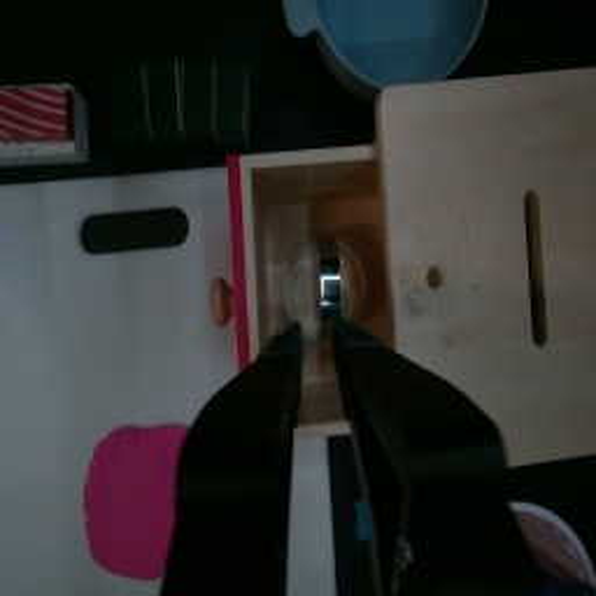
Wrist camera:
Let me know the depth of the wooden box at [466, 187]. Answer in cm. 18.7 centimetres
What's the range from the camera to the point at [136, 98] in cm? 26.7 centimetres
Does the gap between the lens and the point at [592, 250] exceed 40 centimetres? No
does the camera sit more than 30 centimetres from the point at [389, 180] No
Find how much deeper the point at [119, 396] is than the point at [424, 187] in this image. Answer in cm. 10.7 centimetres
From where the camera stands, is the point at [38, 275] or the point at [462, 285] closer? The point at [462, 285]
